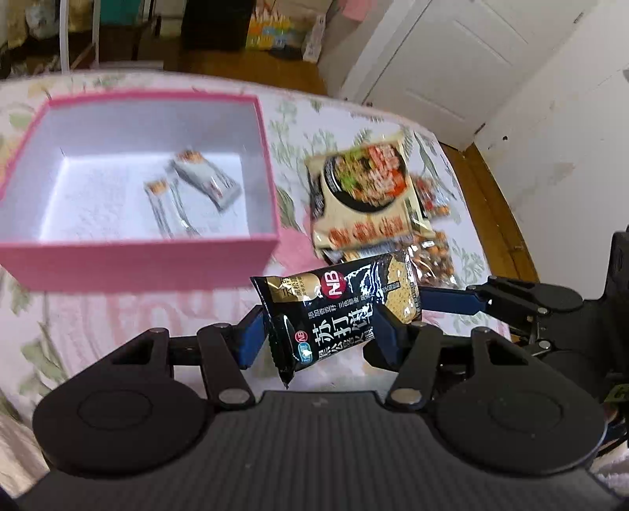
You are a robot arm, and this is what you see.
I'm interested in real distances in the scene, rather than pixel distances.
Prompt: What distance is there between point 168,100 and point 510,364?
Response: 15.1 inches.

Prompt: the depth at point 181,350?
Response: 3.6 inches.

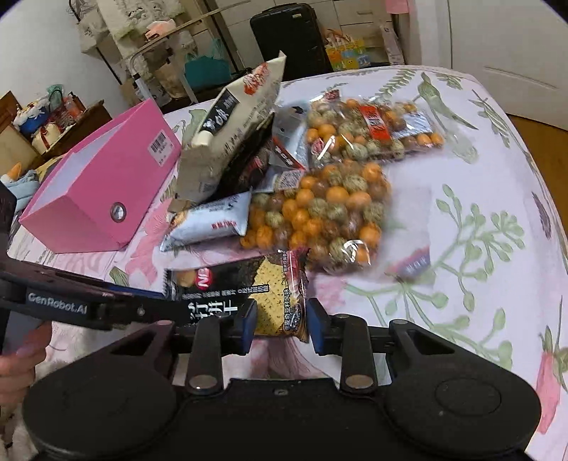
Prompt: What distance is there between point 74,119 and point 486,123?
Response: 69.3 inches.

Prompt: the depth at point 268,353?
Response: 6.5 inches.

